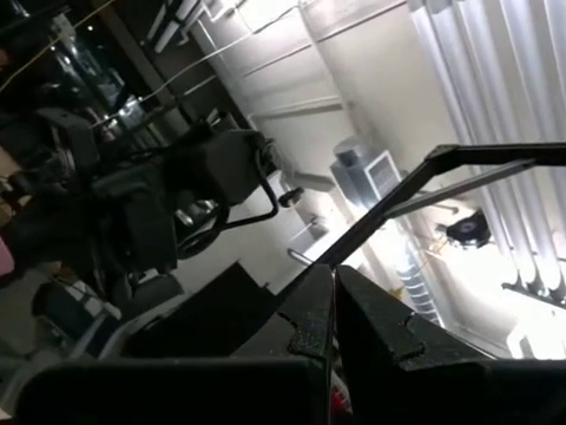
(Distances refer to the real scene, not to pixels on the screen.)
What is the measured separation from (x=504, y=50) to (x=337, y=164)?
5.979 ft

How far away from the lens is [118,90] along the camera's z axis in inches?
169.42

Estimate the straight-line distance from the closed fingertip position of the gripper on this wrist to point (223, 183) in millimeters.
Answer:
246

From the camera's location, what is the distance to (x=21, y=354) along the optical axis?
8.515 ft

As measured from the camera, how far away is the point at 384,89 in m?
2.779

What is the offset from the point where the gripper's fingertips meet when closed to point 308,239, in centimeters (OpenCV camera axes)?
(33.2, 33.8, 502.5)

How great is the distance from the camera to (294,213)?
16.879 feet

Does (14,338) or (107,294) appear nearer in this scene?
(107,294)

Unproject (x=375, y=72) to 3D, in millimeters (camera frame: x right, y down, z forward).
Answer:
(670, -1008, 2735)

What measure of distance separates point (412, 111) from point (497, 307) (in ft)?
5.429

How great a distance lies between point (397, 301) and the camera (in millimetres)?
80

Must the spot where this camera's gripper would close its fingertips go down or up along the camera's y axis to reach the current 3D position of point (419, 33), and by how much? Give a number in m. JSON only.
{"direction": "up", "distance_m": 0.901}

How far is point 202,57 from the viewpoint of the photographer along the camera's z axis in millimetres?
4648

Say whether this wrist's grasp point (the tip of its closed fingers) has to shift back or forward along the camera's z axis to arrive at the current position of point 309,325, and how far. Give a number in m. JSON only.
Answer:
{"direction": "back", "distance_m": 0.040}

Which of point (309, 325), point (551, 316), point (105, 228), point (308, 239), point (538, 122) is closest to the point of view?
point (309, 325)

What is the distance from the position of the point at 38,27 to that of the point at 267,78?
2293 mm

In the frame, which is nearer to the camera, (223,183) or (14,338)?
(223,183)

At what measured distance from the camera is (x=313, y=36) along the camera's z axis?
299.2 cm

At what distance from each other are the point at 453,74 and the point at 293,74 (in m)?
1.940

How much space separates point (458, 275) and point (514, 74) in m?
1.845

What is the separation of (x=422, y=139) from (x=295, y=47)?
1.384 m

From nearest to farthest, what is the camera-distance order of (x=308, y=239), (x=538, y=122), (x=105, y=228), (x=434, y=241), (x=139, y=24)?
(x=105, y=228) < (x=538, y=122) < (x=434, y=241) < (x=139, y=24) < (x=308, y=239)

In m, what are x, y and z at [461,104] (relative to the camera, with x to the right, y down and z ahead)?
(0.947, -0.571, 1.981)

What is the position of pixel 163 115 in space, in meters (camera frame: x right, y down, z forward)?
(-1.406, -1.146, 4.569)

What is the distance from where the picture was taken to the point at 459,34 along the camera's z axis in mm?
1785

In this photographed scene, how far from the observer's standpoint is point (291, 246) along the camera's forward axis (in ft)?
16.811
